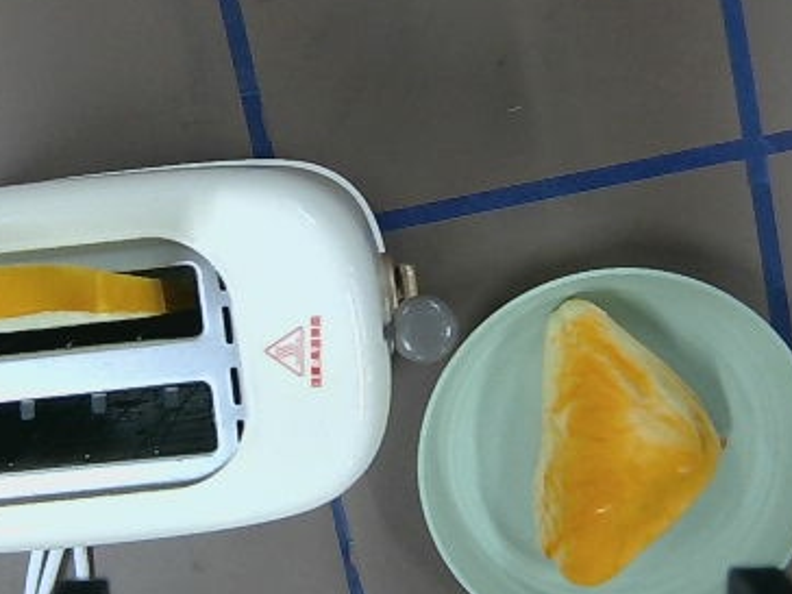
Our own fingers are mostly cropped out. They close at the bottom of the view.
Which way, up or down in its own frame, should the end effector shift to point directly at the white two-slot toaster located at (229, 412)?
Down

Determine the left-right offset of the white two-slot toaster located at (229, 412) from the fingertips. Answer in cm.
Left 5.1 cm

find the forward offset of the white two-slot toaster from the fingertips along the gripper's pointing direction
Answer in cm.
19.6 cm

